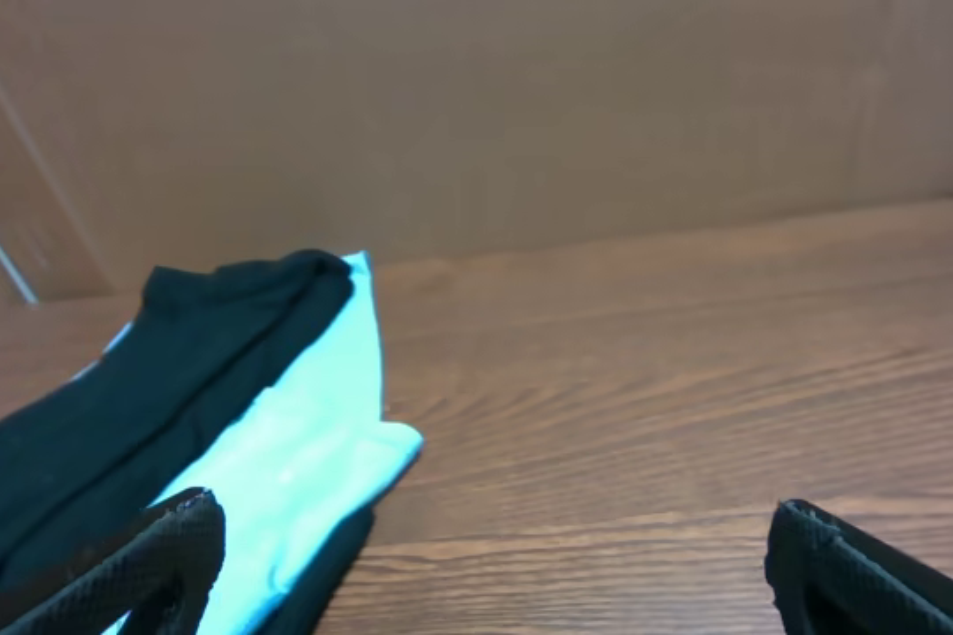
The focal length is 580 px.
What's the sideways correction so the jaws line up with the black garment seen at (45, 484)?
Roughly 265 mm to the left for the black garment seen at (45, 484).
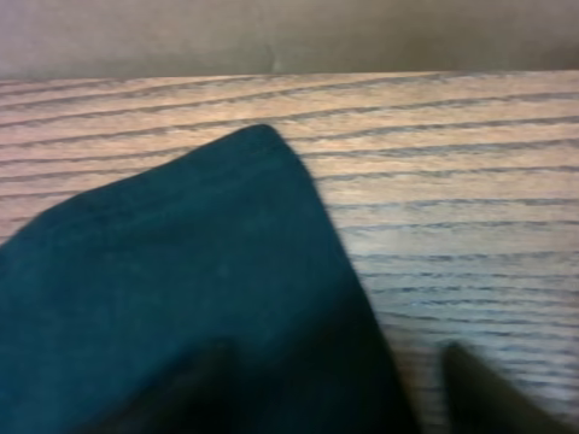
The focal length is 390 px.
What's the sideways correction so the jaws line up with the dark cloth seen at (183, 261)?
Roughly 42 mm to the left for the dark cloth seen at (183, 261).
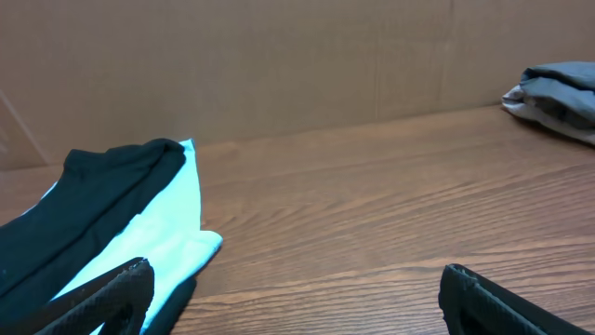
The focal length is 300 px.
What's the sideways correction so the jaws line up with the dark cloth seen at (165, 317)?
Roughly 119 mm to the left for the dark cloth seen at (165, 317).
